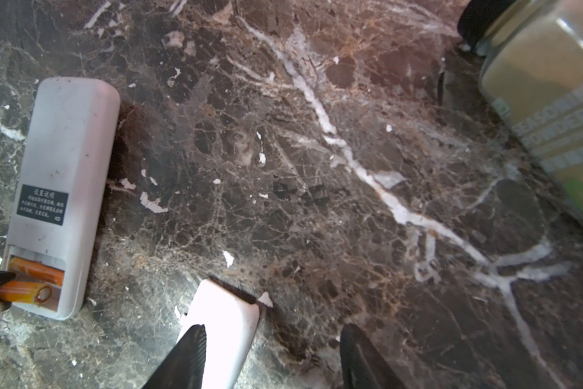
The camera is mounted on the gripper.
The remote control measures 6 centimeters across.
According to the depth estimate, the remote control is 14 centimeters from the camera.
